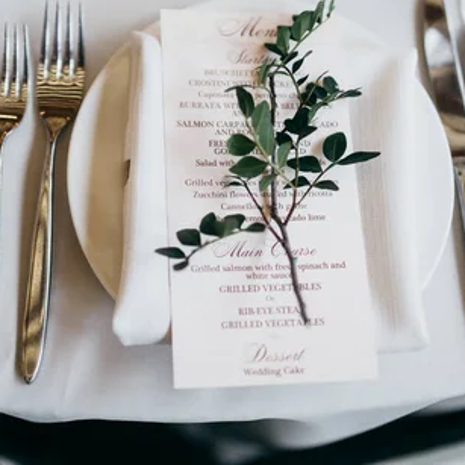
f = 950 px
[request] Need depth of the green leaf sprig at pixel (277, 147) from the camera. Measure in meters. No need to be exact. Number only.
[reply] 0.50
[request] Give me the range from the camera to the printed menu card at pixel (256, 265). Measure in meters. No need to be exact. Number only.
[reply] 0.50
[request] How far does the camera sit from the butter knife at pixel (464, 171)? Measure in meters. No need to be exact. Number only.
[reply] 0.57
[request] Let me know the depth of the spot at (347, 171). Measure in meters. No need to be exact. Number only.
[reply] 0.53
